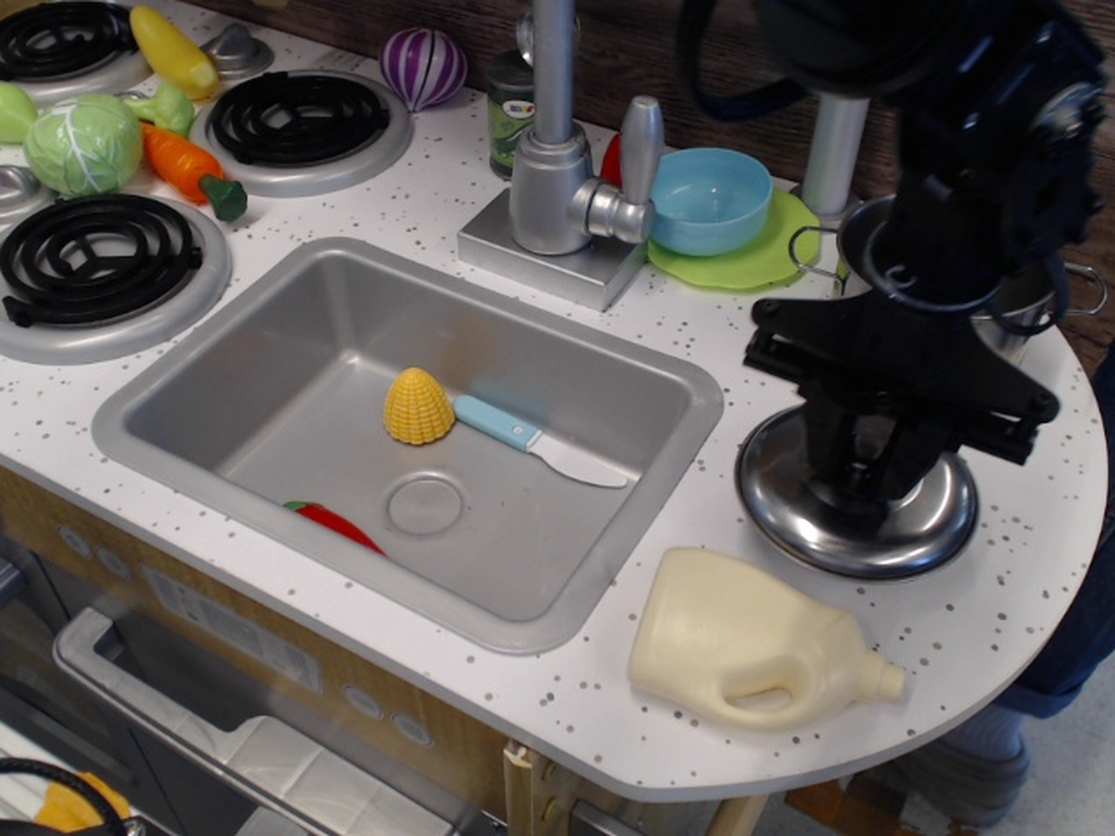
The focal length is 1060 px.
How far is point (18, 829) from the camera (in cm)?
26.5
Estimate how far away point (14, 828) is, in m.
0.265
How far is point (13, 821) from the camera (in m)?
0.267
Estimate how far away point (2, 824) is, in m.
0.266
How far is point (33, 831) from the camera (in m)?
0.265
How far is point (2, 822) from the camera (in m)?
0.266
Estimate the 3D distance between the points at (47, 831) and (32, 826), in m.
0.005
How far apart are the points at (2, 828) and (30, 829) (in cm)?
0.7
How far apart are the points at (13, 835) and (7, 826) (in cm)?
0.3
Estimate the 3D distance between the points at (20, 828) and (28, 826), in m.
0.002
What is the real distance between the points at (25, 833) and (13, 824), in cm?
0.4
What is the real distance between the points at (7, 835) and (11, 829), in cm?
0.1
